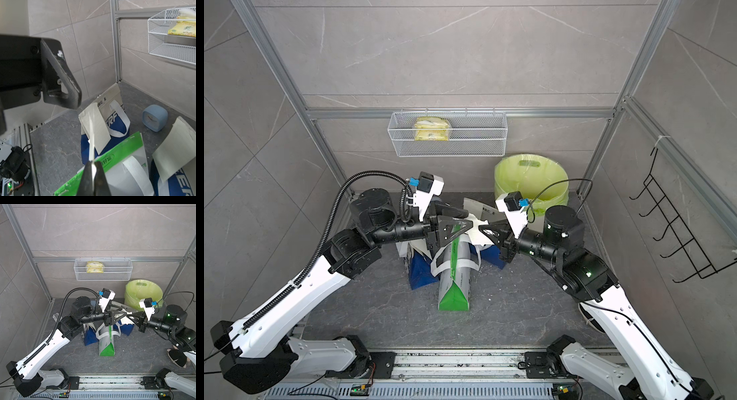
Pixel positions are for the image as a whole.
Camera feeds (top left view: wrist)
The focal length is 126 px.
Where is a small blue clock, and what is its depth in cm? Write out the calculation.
Pixel: (154, 118)
Opposite edges: (147, 127), (162, 107)
Apparent size = sqrt((162 - 147)^2 + (127 - 107)^2) = 25 px
True size ≈ 11.1 cm
Distance from the camera = focal length * true size / apparent size = 126 * 11.1 / 25 = 55.9 cm
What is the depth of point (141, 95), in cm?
78.4
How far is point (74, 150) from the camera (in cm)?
57.3
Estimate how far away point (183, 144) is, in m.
0.266
